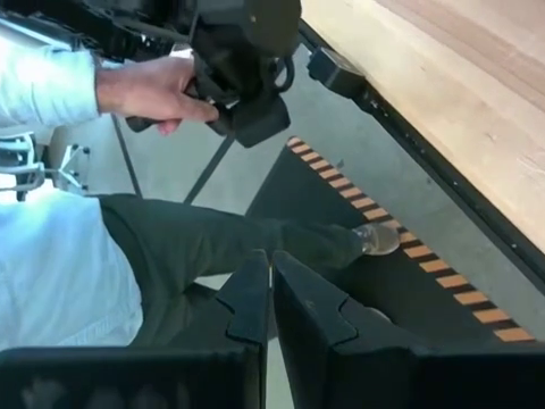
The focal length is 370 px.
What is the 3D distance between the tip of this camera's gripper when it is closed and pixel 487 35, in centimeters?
32.8

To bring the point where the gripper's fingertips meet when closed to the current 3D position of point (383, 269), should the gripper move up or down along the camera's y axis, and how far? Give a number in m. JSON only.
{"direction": "down", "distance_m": 0.186}

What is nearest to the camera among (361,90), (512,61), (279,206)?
(512,61)

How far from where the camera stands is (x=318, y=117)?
1528 millimetres

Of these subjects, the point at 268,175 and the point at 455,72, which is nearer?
the point at 455,72

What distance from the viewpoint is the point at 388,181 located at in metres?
1.286

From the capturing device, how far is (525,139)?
304 millimetres

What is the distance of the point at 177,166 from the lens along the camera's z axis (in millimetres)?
2256

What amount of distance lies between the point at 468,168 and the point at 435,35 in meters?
0.133

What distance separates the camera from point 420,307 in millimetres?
1096

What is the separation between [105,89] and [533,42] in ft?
1.140

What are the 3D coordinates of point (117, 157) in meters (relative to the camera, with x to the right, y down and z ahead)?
(-1.279, -0.388, 2.945)

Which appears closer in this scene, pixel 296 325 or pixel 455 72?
pixel 296 325

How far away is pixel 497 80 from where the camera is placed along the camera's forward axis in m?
0.321

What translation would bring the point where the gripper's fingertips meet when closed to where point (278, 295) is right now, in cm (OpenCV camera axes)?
(0.0, 0.5, -1.7)

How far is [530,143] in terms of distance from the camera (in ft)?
0.990

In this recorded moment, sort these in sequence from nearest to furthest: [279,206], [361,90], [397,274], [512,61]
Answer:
[512,61], [361,90], [397,274], [279,206]

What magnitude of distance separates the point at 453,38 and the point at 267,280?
0.355m

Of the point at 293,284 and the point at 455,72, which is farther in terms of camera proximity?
the point at 455,72

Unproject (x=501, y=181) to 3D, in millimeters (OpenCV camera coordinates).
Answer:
(184, -19, 313)

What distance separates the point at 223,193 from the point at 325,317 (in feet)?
6.080

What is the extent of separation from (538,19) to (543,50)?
26 mm

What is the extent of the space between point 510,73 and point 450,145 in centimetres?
7.1

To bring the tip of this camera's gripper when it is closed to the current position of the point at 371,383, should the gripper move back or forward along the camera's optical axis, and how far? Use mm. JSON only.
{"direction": "back", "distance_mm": 64}

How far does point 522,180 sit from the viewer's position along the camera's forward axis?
0.303 meters

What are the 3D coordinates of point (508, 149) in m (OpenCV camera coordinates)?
(0.189, -0.044, 0.312)

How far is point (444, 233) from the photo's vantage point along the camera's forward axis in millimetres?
1142
